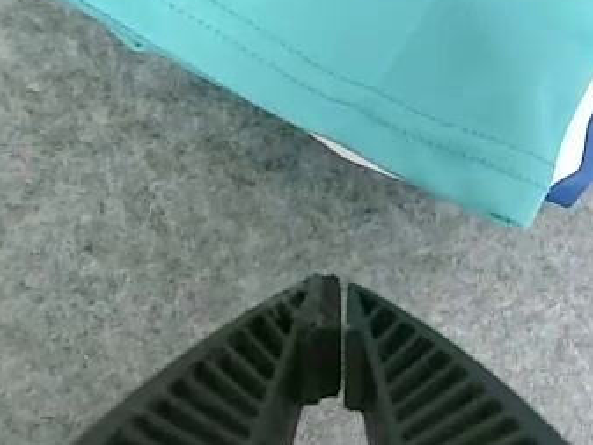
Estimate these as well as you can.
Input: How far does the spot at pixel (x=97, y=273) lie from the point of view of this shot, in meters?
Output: around 0.242 meters
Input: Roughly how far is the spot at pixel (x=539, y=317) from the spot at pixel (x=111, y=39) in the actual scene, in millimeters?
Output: around 166 millimeters
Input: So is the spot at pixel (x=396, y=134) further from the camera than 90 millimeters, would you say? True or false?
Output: true
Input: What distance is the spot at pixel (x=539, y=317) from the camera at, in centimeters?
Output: around 26.8 centimeters
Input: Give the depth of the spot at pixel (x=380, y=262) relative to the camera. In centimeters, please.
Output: around 25.8 centimeters
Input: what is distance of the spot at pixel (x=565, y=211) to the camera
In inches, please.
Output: around 10.6 inches
